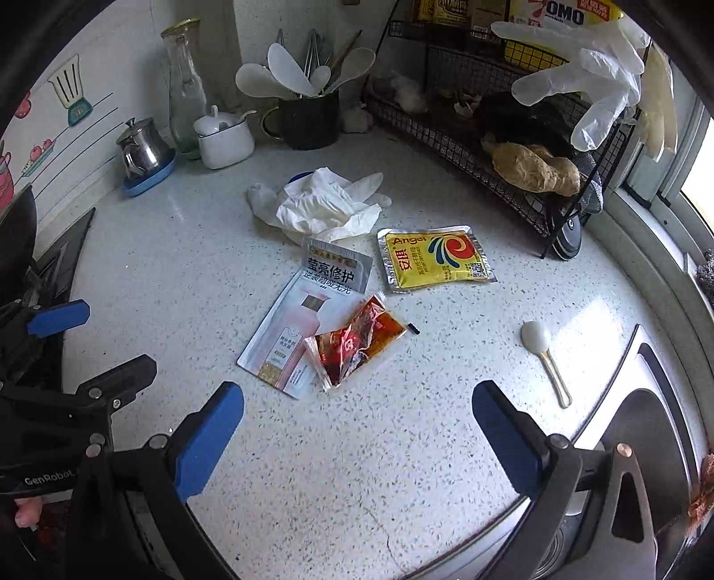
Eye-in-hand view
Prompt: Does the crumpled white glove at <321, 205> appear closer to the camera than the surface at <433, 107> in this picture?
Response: yes

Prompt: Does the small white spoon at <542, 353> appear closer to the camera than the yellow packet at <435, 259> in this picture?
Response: yes

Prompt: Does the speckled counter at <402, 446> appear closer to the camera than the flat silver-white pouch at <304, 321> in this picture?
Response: yes

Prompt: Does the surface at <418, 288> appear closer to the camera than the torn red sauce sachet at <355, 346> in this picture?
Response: no

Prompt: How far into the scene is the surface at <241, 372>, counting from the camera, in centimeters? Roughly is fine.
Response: ~19 centimeters

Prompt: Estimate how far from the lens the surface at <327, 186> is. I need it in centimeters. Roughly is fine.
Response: ~23 centimeters

